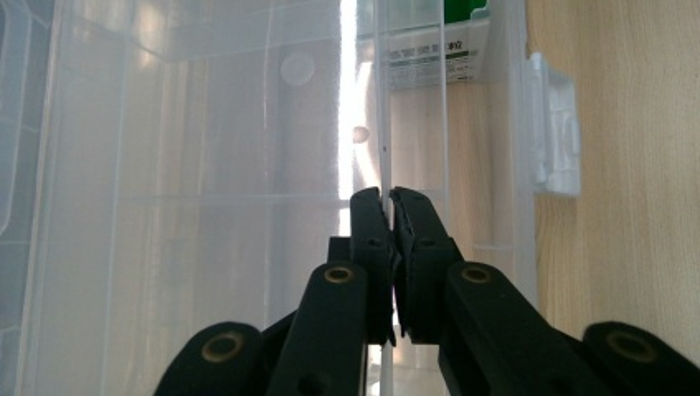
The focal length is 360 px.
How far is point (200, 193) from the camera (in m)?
0.22
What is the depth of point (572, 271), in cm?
24.0
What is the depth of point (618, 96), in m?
0.24
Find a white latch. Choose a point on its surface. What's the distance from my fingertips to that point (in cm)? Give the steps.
Where the fingertips would meet: at (381, 221), depth: about 11.4 cm
White latch: at (547, 142), depth: about 16.4 cm
Ahead = object depth - fingertip depth = 16.4 - 11.4 = 5.0 cm
Right of the fingertips: about 8.1 cm
Down from the fingertips: about -3.3 cm
Total distance = sqrt(ahead^2 + right^2 + down^2) = sqrt(5.0^2 + 8.1^2 + (-3.3)^2) = 10.1 cm
